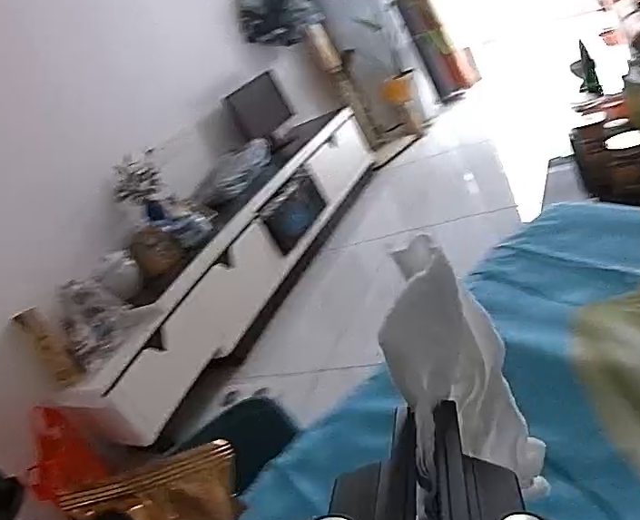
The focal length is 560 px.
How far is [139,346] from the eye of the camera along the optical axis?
5.598 ft

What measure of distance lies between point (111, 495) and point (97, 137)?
6.891ft

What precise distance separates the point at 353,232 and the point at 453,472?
2.44 m

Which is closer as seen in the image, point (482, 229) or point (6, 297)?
point (6, 297)

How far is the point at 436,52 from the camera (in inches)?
134.10

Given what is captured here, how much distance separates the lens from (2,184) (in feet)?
5.73

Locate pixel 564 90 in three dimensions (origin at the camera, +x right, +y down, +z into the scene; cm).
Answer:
(133.1, -97.4, 281.7)

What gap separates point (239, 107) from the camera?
2.66m

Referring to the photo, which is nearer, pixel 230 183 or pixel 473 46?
pixel 230 183

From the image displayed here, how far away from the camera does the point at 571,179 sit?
114.6 cm

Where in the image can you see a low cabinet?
(251,250)

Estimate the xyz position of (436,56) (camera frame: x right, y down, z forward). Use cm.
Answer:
(71.6, -133.2, 342.1)

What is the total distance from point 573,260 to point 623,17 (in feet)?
7.68

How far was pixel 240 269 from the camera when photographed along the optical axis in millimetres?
2112

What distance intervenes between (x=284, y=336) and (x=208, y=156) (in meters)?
0.99

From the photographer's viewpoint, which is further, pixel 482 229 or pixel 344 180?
pixel 344 180

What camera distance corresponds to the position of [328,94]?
3293 mm

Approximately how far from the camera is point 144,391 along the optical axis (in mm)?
1681
